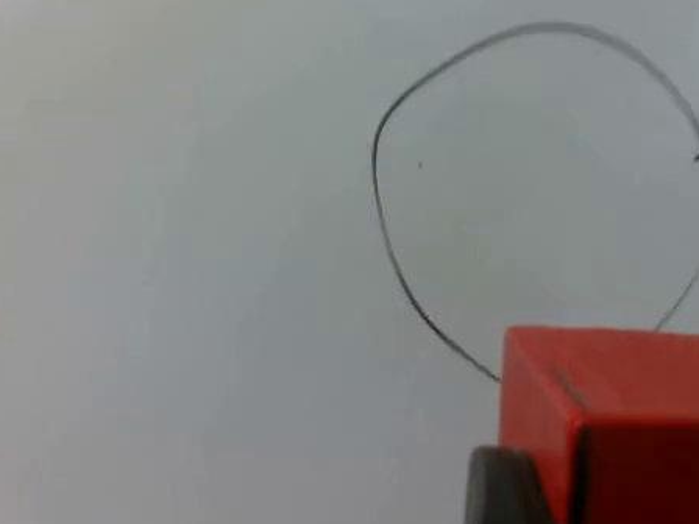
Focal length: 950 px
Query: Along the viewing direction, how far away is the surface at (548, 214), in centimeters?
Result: 29.8 cm
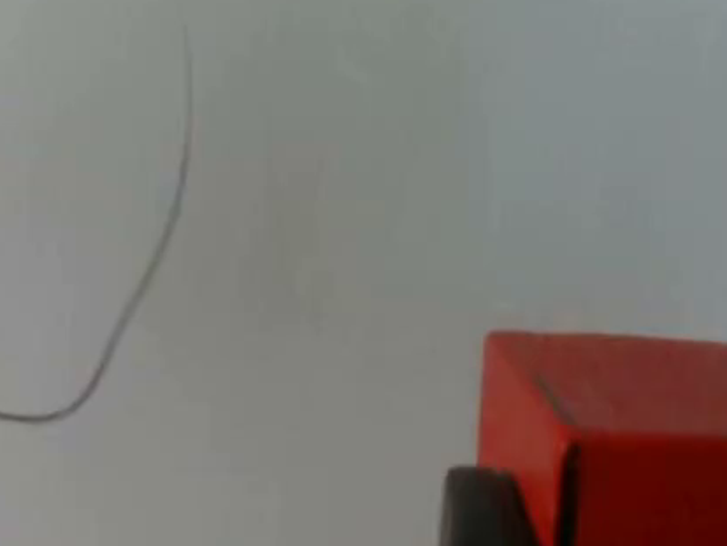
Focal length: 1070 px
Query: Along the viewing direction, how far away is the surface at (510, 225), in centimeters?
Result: 22.4 cm
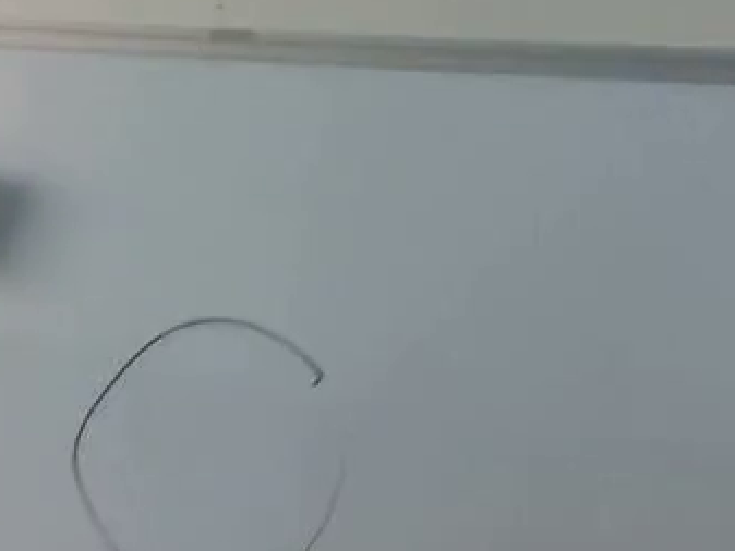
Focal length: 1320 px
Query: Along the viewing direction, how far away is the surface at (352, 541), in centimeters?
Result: 48.1 cm
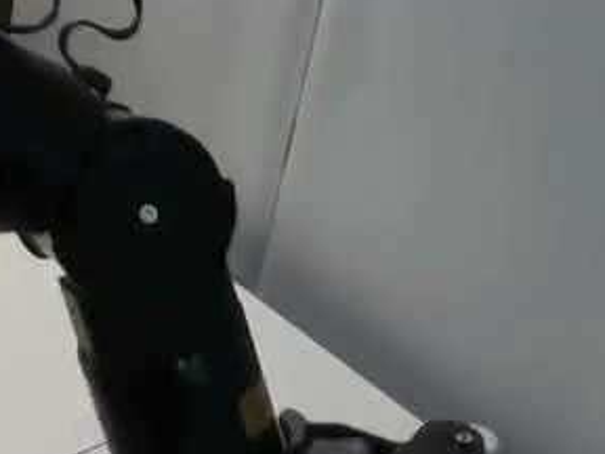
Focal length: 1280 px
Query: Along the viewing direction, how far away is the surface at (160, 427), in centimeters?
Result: 40.2 cm
